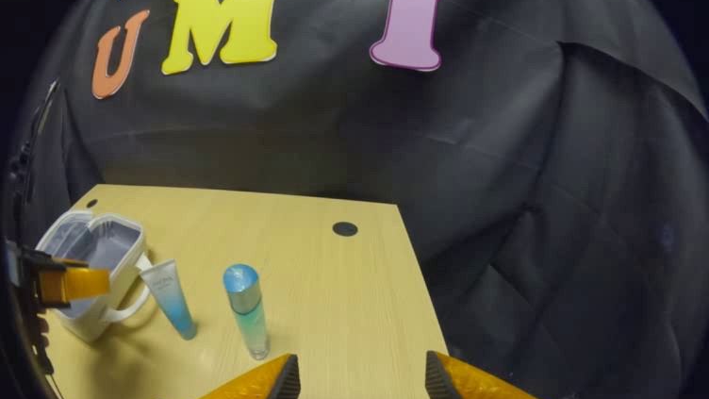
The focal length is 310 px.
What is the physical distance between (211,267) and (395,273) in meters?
0.352

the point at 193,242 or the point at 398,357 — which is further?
the point at 193,242

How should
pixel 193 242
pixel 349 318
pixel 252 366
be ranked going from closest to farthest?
pixel 252 366 → pixel 349 318 → pixel 193 242

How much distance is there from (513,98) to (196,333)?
88.2cm

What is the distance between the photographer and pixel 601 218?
563mm

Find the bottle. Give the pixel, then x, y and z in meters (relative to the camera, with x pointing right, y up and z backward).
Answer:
(247,306), at (-0.107, -0.116, -0.277)

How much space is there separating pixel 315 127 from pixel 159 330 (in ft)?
1.936

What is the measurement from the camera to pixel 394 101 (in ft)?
2.287

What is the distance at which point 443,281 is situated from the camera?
3.139 feet

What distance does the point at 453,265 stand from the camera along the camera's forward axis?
0.924 meters

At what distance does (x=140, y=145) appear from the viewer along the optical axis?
737 millimetres

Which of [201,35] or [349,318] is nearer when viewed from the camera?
[349,318]

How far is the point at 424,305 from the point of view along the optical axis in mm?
501

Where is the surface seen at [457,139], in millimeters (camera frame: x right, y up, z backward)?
(256, 179, -738)

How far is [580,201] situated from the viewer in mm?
626

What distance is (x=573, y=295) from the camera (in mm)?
606

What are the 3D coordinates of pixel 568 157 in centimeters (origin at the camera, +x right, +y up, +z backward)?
(54.7, 15.1, -66.3)

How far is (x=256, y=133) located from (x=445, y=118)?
0.460m
